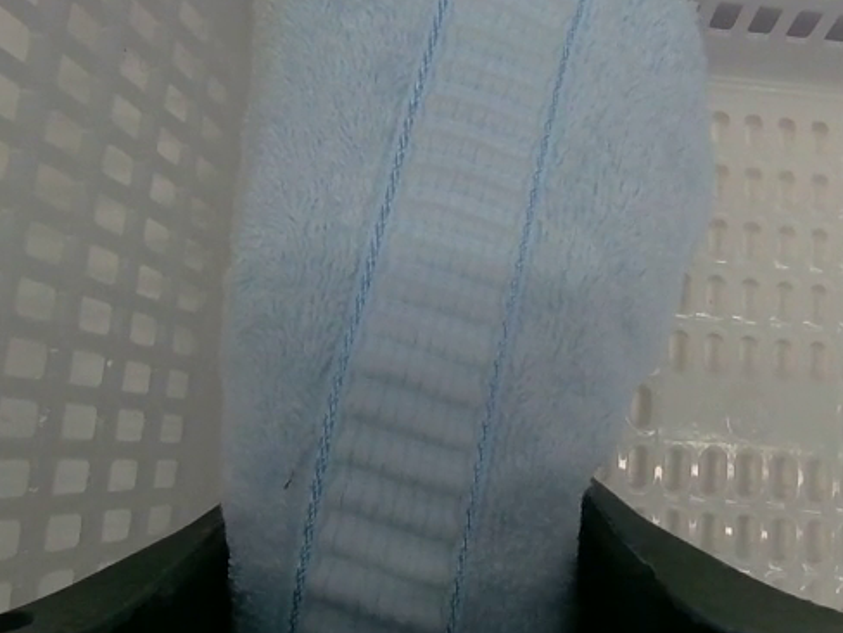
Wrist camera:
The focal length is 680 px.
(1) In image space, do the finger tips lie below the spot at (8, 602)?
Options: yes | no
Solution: no
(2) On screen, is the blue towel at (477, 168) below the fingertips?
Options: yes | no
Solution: no
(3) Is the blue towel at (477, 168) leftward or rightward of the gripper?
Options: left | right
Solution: right
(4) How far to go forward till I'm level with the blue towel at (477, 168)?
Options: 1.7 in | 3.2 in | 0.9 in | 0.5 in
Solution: 0.5 in
